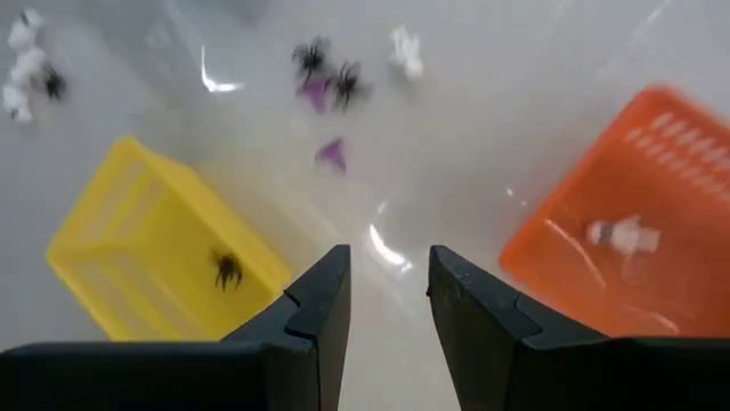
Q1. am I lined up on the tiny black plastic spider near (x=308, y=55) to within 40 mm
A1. No.

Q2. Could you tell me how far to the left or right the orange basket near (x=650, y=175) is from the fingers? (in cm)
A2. Something like 15.7 cm right.

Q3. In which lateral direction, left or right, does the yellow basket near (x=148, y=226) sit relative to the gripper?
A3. Easy: left.

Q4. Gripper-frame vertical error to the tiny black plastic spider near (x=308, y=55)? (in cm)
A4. You'd move 6.2 cm up.

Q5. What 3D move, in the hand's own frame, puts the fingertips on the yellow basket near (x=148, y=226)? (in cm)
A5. The fingertips will meet the yellow basket near (x=148, y=226) after a gripper-frame move of 18.5 cm left, 6.7 cm down and 17.8 cm forward.

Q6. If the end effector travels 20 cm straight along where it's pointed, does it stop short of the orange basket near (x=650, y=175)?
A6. No.

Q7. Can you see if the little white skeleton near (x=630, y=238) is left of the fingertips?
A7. No.

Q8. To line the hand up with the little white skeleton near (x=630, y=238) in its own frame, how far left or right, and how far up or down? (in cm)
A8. It's 14.2 cm right and 3.6 cm down in the gripper's frame.

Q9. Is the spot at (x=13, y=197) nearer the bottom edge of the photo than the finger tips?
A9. No.

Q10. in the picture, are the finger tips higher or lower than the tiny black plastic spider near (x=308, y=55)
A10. In the picture, the finger tips appear lower than the tiny black plastic spider near (x=308, y=55).

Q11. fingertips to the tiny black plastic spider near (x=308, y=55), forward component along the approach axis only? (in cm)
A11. Roughly 19.2 cm ahead of the tips.

